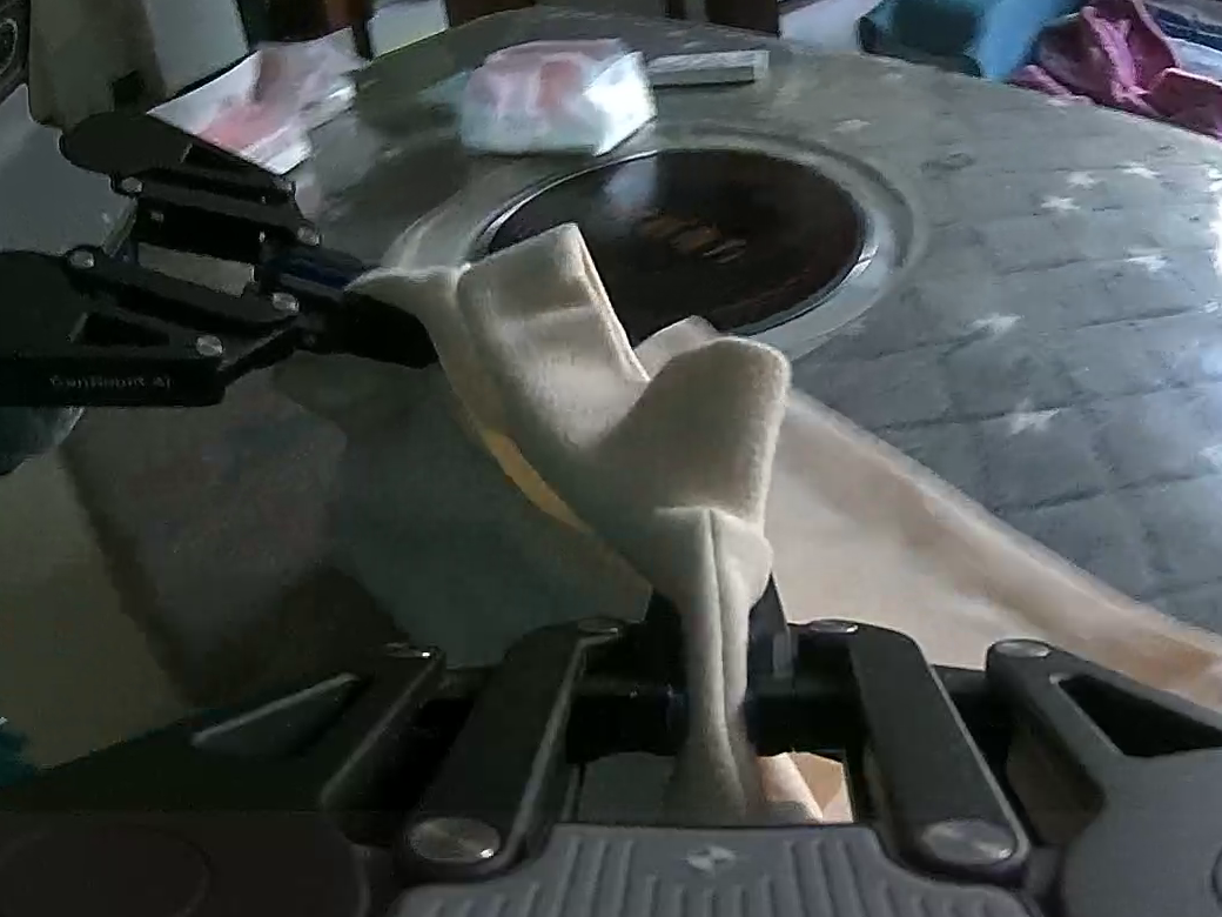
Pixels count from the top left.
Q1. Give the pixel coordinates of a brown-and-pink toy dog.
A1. brown-and-pink toy dog not found

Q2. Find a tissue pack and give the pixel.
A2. (x=558, y=95)

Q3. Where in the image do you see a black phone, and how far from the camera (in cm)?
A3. black phone not found

